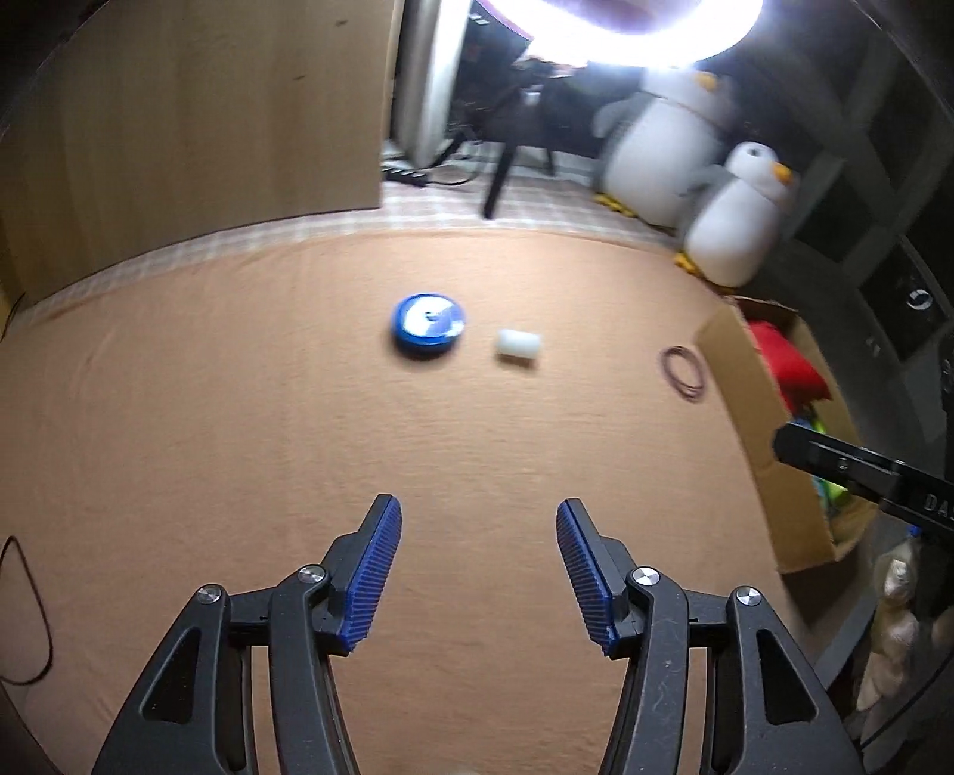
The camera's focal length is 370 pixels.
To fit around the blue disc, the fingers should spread 5 centimeters.
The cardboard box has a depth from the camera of 28 centimeters.
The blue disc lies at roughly 25 centimeters from the camera.
